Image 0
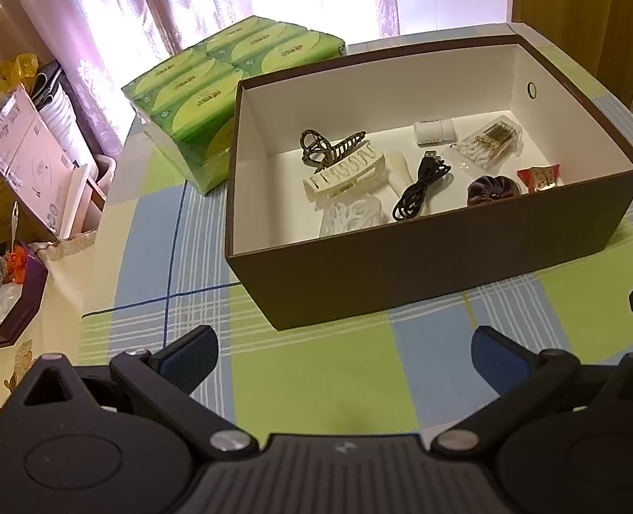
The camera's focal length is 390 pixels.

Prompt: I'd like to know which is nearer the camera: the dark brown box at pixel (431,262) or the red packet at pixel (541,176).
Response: the dark brown box

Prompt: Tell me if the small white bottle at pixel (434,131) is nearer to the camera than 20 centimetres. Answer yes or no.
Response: no

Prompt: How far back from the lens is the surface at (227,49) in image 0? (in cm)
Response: 50 centimetres

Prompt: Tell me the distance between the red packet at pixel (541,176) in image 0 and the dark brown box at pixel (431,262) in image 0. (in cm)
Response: 18 centimetres

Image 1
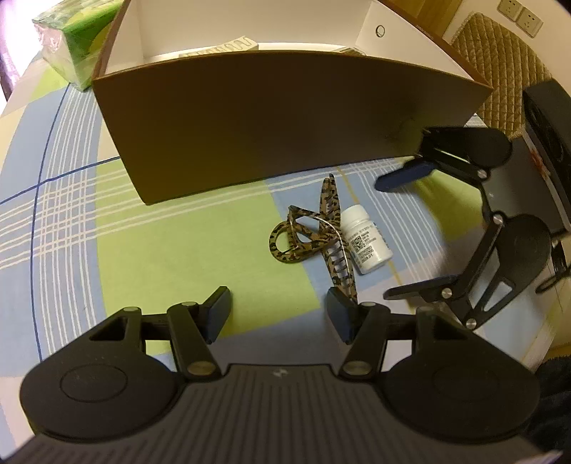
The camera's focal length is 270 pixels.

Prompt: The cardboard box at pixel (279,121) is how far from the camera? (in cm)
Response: 16 centimetres

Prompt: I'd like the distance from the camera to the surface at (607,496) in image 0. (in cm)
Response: 4 centimetres

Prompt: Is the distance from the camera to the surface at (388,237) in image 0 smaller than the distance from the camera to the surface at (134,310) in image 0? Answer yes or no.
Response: yes

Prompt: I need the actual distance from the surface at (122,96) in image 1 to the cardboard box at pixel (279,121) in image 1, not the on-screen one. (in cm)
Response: 10 centimetres

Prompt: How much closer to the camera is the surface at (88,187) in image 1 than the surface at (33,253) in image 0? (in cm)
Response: 67 centimetres

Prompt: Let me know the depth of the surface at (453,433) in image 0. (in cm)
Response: 6 centimetres

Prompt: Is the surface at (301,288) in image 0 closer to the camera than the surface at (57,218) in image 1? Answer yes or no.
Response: no

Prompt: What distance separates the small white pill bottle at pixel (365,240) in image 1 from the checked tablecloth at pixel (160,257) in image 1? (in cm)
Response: 15 centimetres

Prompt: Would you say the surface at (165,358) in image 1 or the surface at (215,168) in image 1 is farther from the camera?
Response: the surface at (215,168) in image 1

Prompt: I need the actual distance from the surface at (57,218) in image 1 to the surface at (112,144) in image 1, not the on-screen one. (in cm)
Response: 9 centimetres

